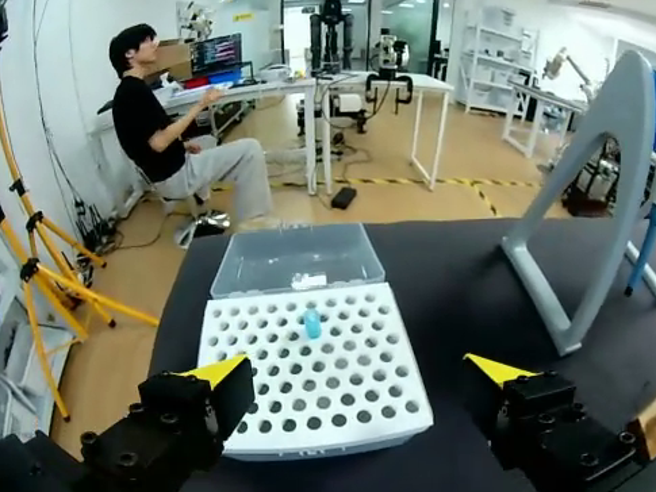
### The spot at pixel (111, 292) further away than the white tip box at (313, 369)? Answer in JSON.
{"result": true}

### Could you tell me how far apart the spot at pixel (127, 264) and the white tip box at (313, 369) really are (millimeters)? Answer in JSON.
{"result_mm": 1753}

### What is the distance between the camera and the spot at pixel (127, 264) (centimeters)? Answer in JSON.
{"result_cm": 142.7}

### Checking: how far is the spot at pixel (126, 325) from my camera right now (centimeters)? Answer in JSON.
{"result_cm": 111.5}

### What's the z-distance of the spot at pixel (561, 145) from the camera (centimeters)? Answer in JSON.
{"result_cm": 271.7}

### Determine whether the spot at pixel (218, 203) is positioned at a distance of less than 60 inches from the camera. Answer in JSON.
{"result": false}

